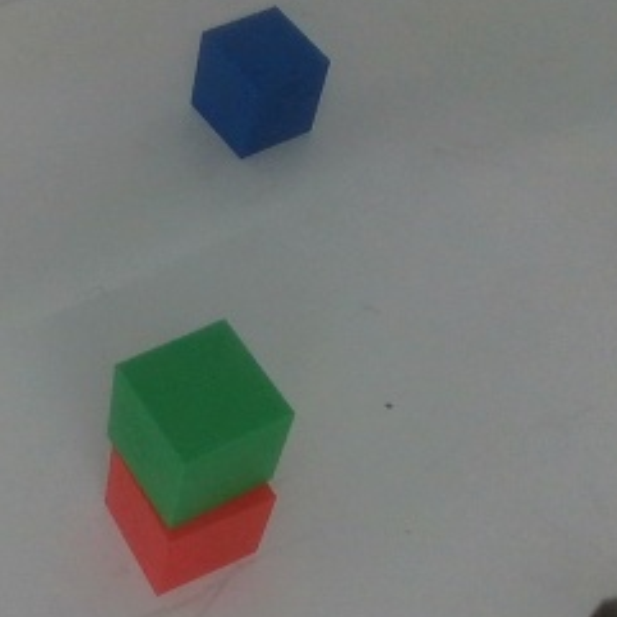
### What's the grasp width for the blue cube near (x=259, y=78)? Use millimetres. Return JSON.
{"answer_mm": 80}

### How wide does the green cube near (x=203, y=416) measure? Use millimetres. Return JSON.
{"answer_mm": 67}

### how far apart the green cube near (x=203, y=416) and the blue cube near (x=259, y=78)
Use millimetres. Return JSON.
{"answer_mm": 253}

